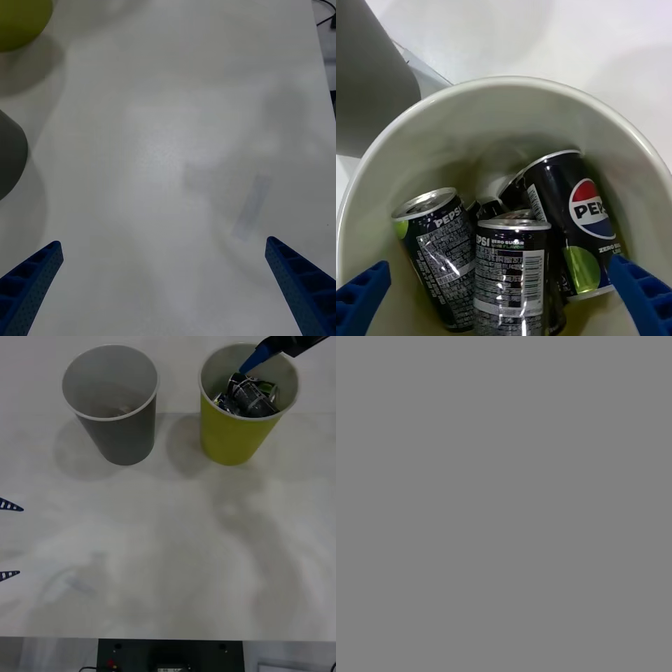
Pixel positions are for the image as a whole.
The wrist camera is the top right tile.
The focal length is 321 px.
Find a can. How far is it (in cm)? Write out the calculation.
Position in the image: (510, 301)
Endpoints: (474, 296), (547, 300)
Size in pixels = √((547 - 474)² + (300 - 296)²) = 73 px
Actual size ≈ 4.9 cm
Depth = focal length · actual size / size in pixels = 321 · 4.9 / 73 = 21.5 cm
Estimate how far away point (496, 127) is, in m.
0.267
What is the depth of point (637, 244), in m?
0.243
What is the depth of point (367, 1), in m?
0.487
